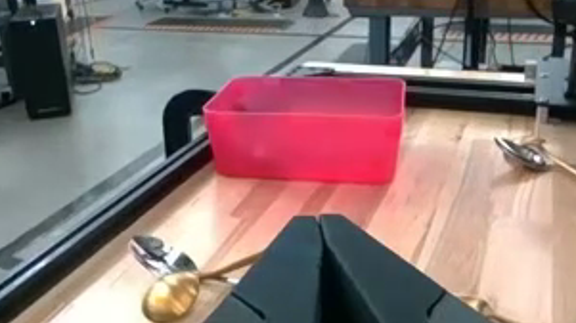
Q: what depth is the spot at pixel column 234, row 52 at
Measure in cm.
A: 471.4
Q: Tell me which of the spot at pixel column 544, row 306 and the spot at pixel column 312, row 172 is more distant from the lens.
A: spot at pixel column 312, row 172
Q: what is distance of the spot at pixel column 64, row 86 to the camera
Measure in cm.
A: 359.9
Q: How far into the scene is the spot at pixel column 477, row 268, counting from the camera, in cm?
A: 43.7
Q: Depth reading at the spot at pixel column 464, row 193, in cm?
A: 54.6
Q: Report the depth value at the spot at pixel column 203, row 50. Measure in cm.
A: 485.7
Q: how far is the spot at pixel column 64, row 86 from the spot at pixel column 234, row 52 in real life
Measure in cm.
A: 149.2
